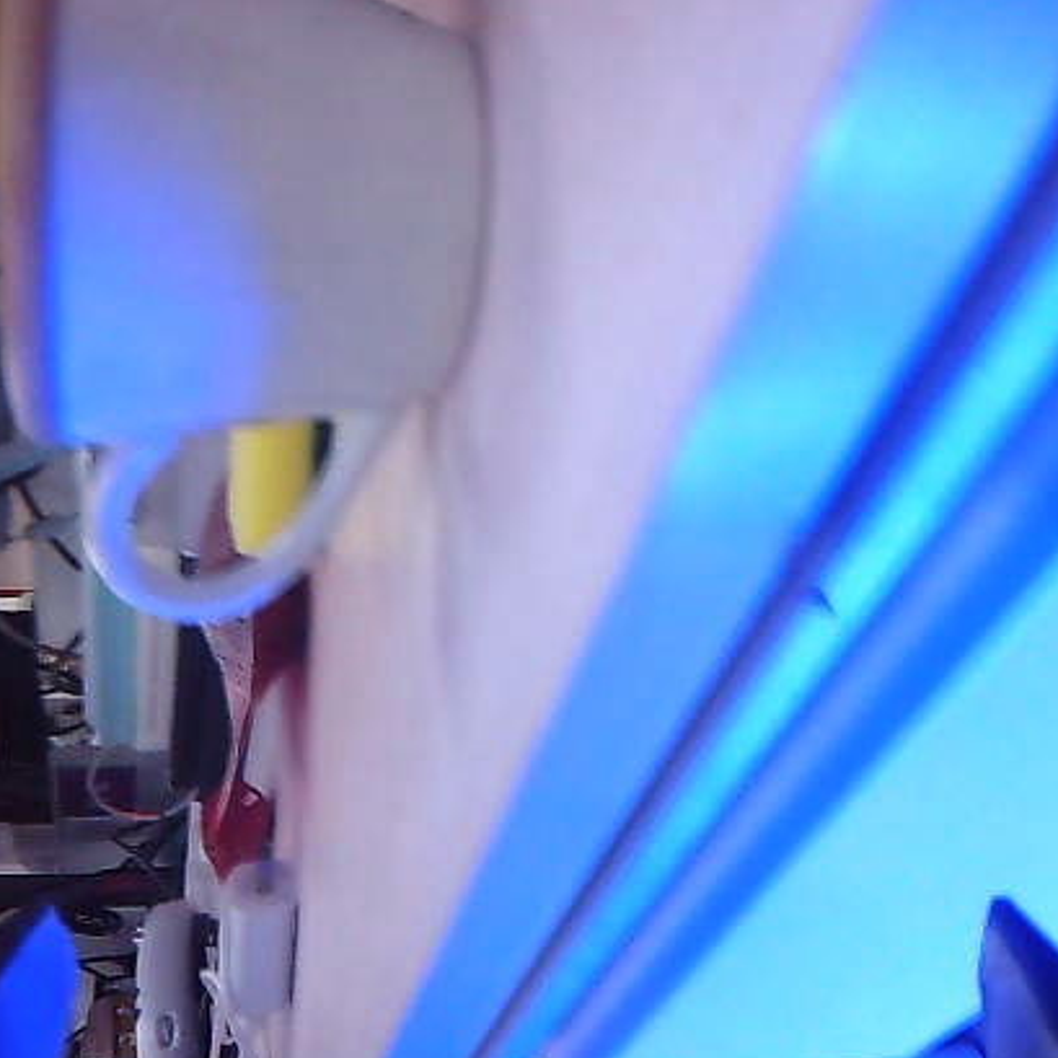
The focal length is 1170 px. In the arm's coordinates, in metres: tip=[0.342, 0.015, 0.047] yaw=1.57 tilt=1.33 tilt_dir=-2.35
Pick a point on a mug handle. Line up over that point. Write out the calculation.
Mug handle: pixel (270, 479)
Where the gripper would land: (832, 892)
Gap right in the image ≈ -0.349 m
Gap up in the image ≈ 0.088 m
Image right, in the arm's axes = (cos(yaw), sin(yaw)) = (cos(1.57), sin(1.57)) = (0.001, 1.000)
Image up, in the arm's axes = (-sin(yaw), cos(yaw)) = (-1.000, 0.001)
Move = gap right × image right + gap up × image up = -0.349 × (0.001, 1.000) + 0.088 × (-1.000, 0.001) = (-0.088, -0.349) m
Goal = tip + move = (0.342, 0.015) + (-0.088, -0.349) = (0.254, -0.334) m
Distance to move = √((-0.088)² + (-0.349)²) = 0.360 m
Lined up already (within 0.02 m)? 0.360 ≥ 0.02, so no
